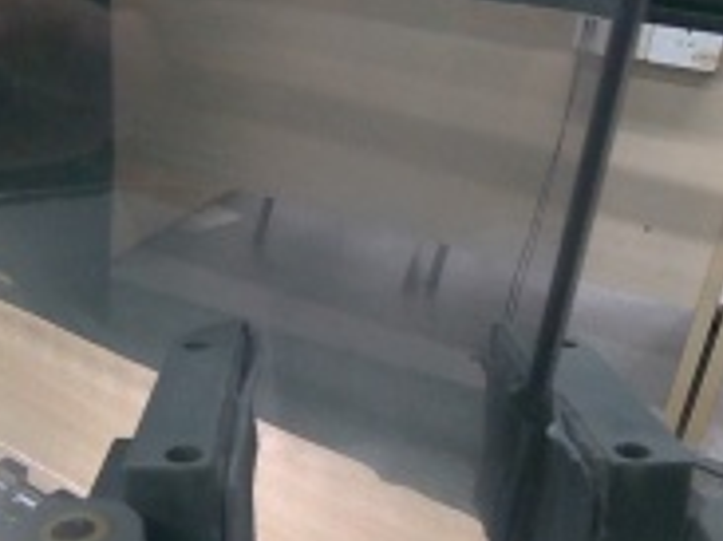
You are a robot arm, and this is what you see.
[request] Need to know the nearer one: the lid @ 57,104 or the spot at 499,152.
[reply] the spot at 499,152
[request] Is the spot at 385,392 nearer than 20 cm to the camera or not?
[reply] yep
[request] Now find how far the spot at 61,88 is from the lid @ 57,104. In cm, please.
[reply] approx. 0.3 cm
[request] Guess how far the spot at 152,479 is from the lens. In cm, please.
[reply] approx. 7.1 cm
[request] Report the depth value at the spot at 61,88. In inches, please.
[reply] approx. 4.8 in
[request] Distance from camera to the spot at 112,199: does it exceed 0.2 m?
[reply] nope
